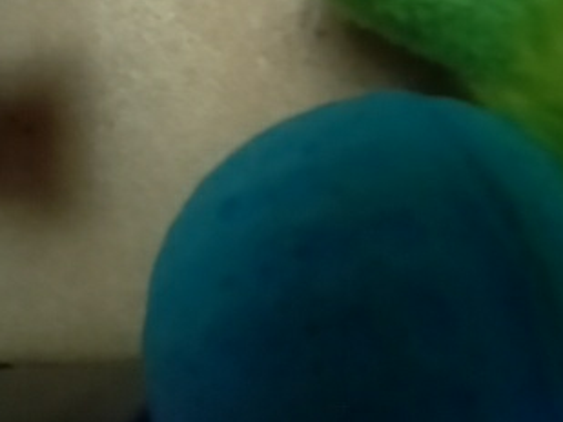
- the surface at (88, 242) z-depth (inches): 2.2
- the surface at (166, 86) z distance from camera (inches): 2.1
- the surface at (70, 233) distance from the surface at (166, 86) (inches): 0.6
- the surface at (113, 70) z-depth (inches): 2.1
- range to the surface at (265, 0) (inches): 2.0
